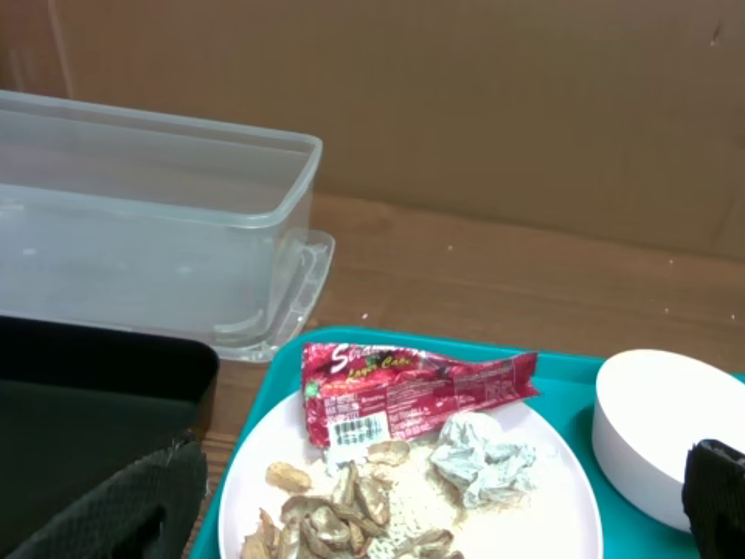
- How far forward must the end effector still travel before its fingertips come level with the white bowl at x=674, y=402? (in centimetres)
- Estimated 20.6 centimetres.
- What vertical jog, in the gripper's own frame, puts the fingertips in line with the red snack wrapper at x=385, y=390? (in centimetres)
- It's 10.8 centimetres down.
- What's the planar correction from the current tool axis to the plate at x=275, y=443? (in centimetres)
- It's 9.2 centimetres left and 12.7 centimetres down.
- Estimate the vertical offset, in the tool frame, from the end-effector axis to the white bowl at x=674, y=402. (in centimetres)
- Move 15.8 centimetres down.
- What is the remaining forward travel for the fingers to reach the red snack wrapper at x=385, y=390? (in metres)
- 0.157 metres from the fingertips.
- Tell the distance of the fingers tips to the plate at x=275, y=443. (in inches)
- 8.2 inches from the fingertips.
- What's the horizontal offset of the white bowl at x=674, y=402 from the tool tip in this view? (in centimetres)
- Around 15.8 centimetres right.
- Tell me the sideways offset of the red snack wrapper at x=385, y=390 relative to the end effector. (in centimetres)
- It's 3.4 centimetres left.
